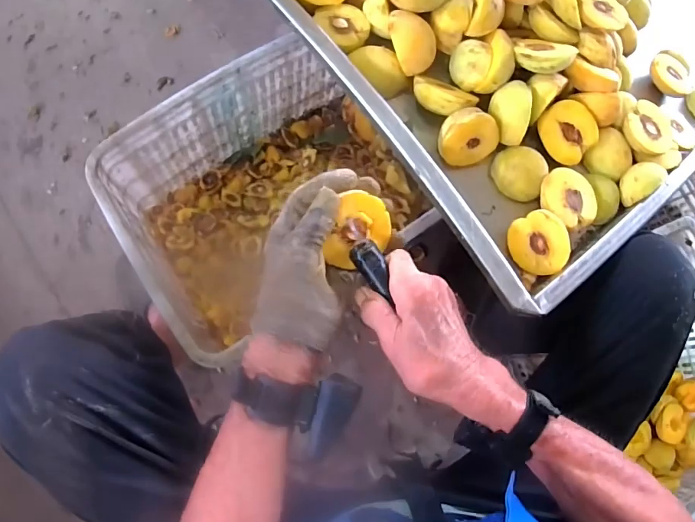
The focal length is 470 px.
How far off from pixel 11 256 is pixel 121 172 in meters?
0.366

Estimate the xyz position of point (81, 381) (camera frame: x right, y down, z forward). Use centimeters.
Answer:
(-21.4, 9.3, 32.4)

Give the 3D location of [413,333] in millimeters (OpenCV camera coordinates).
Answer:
(51, 56, 360)

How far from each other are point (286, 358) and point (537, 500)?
284mm

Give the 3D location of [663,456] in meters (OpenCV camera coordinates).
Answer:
(0.616, 0.365, 0.701)

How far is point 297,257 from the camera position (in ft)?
1.196

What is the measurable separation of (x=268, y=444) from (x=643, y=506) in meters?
0.303

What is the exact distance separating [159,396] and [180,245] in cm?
38.5

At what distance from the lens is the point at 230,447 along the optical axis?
1.109 ft

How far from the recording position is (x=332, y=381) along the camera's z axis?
0.370 m

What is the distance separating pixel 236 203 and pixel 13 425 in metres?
0.585

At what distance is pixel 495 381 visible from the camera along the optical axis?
344mm

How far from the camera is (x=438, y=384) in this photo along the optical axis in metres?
0.342

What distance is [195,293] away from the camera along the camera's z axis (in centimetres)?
72.0

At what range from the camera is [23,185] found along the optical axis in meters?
0.822

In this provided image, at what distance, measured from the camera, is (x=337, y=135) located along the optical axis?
2.927 ft

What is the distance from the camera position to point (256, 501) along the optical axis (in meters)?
0.330
